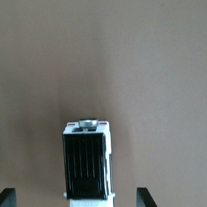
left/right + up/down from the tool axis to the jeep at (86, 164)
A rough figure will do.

Right by 1 centimetre / up by 1 centimetre

